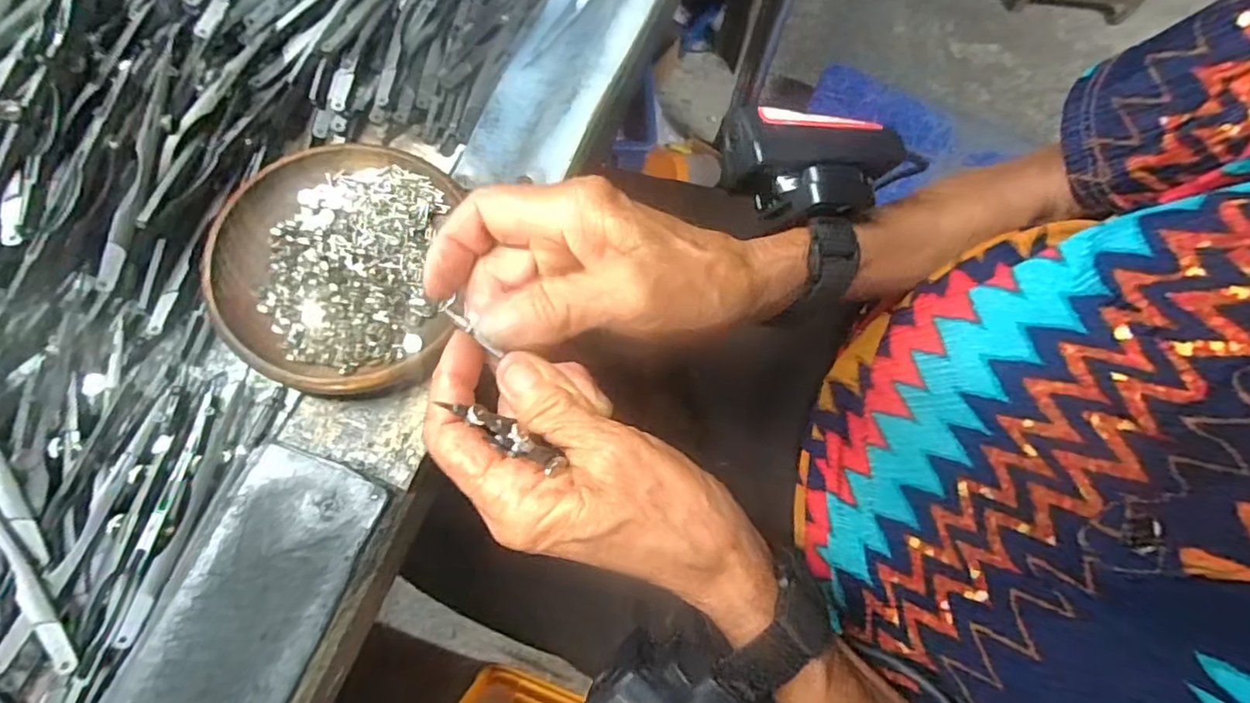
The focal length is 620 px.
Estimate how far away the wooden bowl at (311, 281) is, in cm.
27.2
